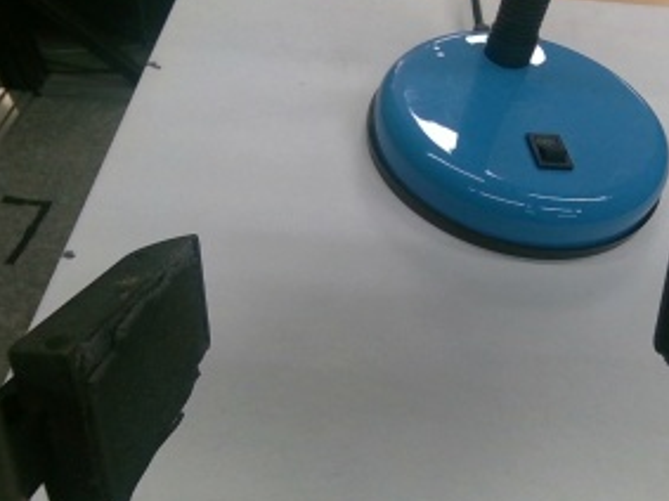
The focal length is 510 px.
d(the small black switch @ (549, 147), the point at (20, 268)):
108.3 cm
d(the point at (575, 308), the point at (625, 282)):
2.9 cm
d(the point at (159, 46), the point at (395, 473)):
25.2 cm
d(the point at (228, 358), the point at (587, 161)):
16.5 cm
